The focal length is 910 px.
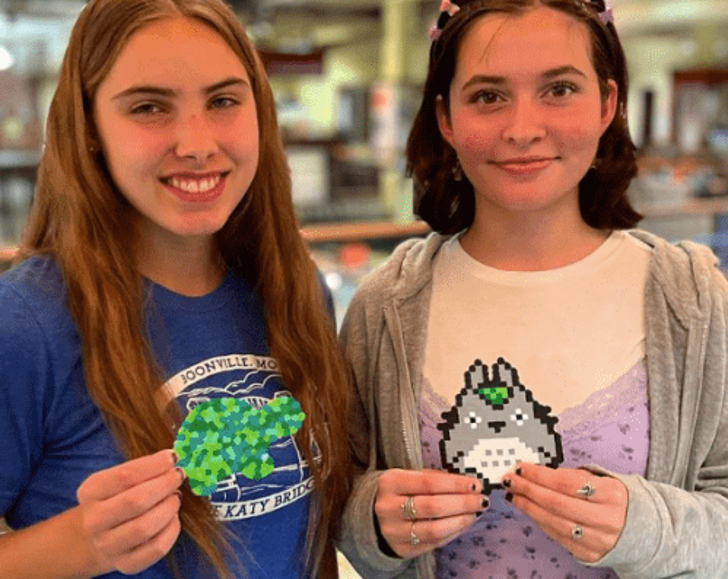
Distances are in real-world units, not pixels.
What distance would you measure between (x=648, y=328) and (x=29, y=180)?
1351 cm

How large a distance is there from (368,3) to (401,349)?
16.4m

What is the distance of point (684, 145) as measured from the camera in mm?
23334

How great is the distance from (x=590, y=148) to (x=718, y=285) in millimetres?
268

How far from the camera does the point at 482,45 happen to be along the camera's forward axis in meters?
1.29

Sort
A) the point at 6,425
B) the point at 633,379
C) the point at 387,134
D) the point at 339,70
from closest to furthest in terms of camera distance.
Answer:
the point at 6,425
the point at 633,379
the point at 387,134
the point at 339,70

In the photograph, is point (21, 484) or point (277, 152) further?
point (277, 152)

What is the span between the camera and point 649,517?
116 cm

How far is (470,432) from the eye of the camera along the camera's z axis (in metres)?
1.26

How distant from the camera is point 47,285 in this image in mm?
1127

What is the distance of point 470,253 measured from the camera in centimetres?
142

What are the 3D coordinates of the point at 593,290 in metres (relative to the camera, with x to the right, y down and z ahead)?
(0.33, 0.00, 1.34)

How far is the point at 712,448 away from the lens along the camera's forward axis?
4.26 ft

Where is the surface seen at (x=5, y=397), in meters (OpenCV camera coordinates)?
(-0.42, 0.12, 1.05)

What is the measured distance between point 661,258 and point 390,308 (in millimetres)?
401

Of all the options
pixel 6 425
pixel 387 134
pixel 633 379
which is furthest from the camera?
pixel 387 134

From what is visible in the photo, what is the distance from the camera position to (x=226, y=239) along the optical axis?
4.48ft

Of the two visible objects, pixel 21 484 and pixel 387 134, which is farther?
pixel 387 134

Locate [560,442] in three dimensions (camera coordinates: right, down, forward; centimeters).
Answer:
(26, 21, 124)

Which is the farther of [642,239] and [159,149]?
[642,239]

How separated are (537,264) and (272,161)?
1.39 feet

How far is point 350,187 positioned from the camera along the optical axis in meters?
16.2

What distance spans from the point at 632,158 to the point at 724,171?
1471 cm
